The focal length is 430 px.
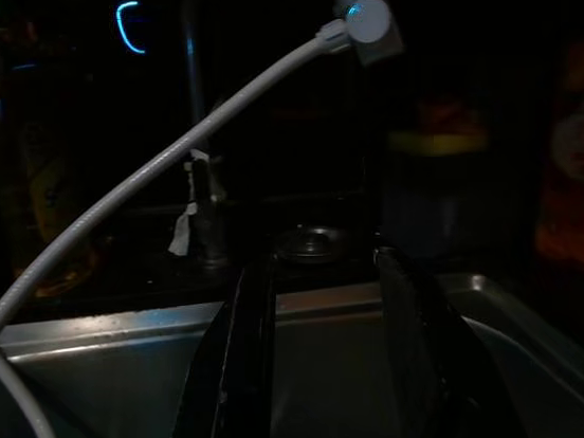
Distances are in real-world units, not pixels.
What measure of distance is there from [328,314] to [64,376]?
0.751ft

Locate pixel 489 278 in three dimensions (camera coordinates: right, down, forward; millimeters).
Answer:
(186, 56, 400)

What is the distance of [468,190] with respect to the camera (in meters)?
0.406

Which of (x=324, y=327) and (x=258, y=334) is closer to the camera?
(x=258, y=334)

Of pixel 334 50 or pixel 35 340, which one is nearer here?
pixel 334 50

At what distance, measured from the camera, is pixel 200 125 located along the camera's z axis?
0.276 meters

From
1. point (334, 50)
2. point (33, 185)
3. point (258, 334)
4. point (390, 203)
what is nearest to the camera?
point (258, 334)

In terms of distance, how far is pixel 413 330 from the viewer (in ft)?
0.262

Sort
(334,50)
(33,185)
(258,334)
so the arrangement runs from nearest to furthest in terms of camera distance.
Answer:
(258,334)
(334,50)
(33,185)

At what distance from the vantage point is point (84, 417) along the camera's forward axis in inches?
14.37

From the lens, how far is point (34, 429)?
1.088ft

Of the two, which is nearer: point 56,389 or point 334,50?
point 334,50

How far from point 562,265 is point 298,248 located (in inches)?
9.58

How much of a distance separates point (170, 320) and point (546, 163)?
1.178ft

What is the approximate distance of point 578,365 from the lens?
298 mm

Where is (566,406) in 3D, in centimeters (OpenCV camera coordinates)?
(18.8, 12.8, 29.2)

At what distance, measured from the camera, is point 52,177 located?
362 mm

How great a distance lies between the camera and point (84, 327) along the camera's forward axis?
0.369 m

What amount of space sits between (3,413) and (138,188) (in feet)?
0.734

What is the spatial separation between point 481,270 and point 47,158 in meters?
0.408

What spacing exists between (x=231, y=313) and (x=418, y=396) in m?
0.037

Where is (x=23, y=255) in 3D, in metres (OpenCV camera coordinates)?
(-0.232, 0.031, 0.366)

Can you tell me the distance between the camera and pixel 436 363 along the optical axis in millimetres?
70
